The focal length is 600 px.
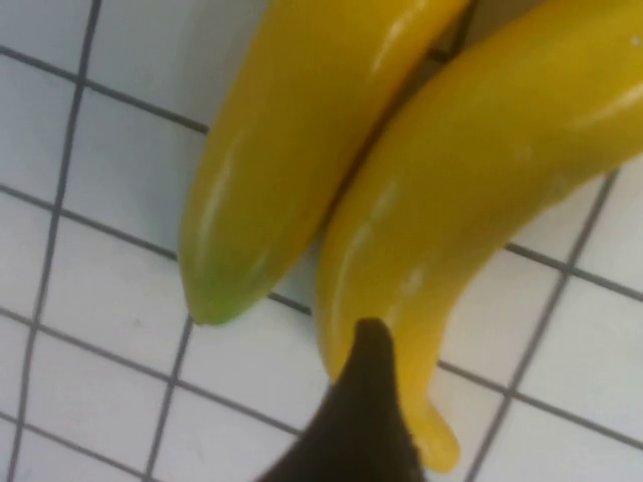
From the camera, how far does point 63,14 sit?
159 mm

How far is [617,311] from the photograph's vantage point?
0.559 ft

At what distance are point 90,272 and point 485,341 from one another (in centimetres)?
13.0

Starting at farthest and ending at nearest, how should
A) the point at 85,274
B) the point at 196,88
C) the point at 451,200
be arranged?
the point at 85,274 → the point at 196,88 → the point at 451,200

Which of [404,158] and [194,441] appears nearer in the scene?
[404,158]

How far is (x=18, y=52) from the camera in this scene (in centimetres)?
16.3

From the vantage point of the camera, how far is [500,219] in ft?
0.418

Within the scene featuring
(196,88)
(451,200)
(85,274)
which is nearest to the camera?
(451,200)

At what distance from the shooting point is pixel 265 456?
20.0cm

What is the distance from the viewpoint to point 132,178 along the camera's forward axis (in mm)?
175

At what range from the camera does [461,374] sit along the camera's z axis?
0.314ft

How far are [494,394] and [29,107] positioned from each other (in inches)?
5.74

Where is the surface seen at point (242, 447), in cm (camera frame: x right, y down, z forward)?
(-2.3, 6.6, 20.0)

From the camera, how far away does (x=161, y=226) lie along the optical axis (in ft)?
0.591

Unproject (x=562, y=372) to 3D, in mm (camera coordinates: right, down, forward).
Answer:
(73, 36, 177)

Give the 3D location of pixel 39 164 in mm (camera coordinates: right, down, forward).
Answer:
(-79, -24, 176)

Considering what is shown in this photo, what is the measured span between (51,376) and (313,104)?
0.132 m

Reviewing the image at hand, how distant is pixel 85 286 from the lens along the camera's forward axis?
190mm

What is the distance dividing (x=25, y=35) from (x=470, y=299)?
142 mm

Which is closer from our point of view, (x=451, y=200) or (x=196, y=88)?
(x=451, y=200)

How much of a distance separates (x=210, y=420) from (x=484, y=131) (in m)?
0.131

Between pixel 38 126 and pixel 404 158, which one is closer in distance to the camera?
pixel 404 158
